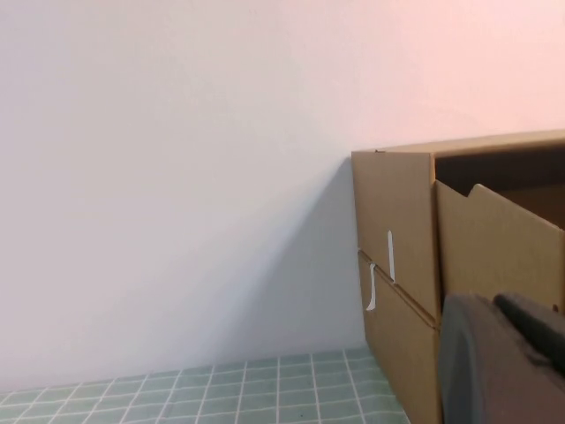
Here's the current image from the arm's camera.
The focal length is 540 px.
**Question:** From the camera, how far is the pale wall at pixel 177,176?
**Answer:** About 73.8 centimeters.

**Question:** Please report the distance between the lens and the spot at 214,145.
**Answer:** About 73.2 centimeters.

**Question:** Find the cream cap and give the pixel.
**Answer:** Not in the image.

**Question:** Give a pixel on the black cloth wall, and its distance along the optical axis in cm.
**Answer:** Black cloth wall not found.

